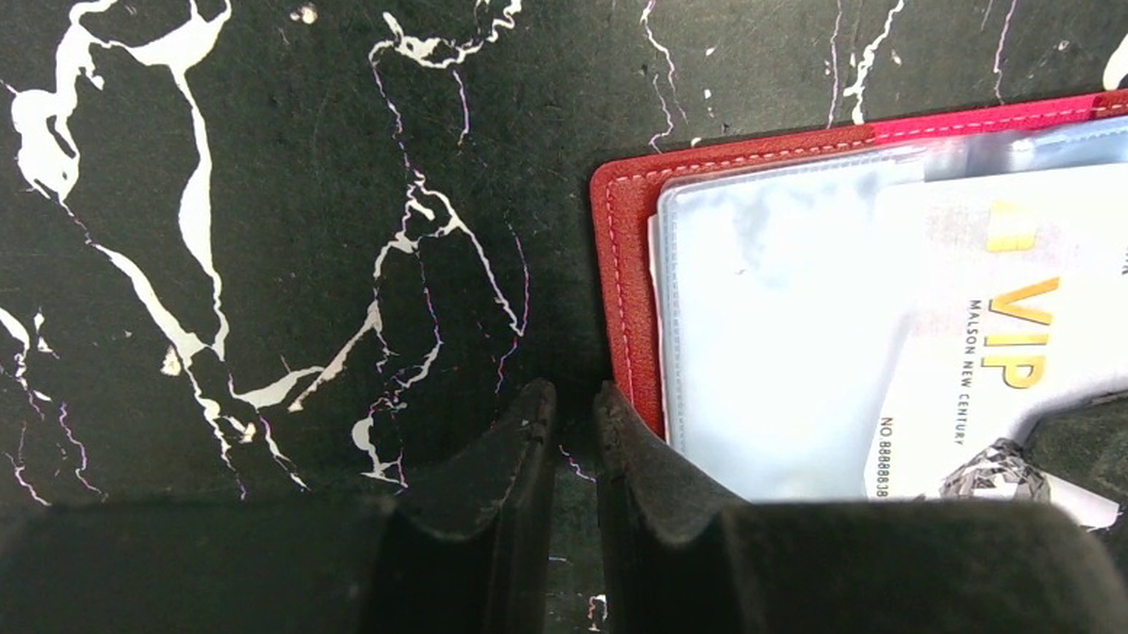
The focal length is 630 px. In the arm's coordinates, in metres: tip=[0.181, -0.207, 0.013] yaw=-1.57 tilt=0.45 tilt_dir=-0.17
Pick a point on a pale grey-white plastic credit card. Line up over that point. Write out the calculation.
Pale grey-white plastic credit card: pixel (1025, 312)
Spot straight below the gripper: (572, 392)
Gap right in the image ≈ 0.097 m
Gap up in the image ≈ 0.024 m
Image right, in the arm's axes = (cos(yaw), sin(yaw)) = (cos(-1.57), sin(-1.57)) = (0.001, -1.000)
Image up, in the arm's axes = (-sin(yaw), cos(yaw)) = (1.000, 0.001)
Move = gap right × image right + gap up × image up = 0.097 × (0.001, -1.000) + 0.024 × (1.000, 0.001) = (0.024, -0.097) m
Target = tip + move = (0.181, -0.207) + (0.024, -0.097) = (0.205, -0.304) m
Length of the move = √(0.024² + (-0.097)²) = 0.100 m
Lined up already (within 0.02 m)? 0.100 ≥ 0.02, so no
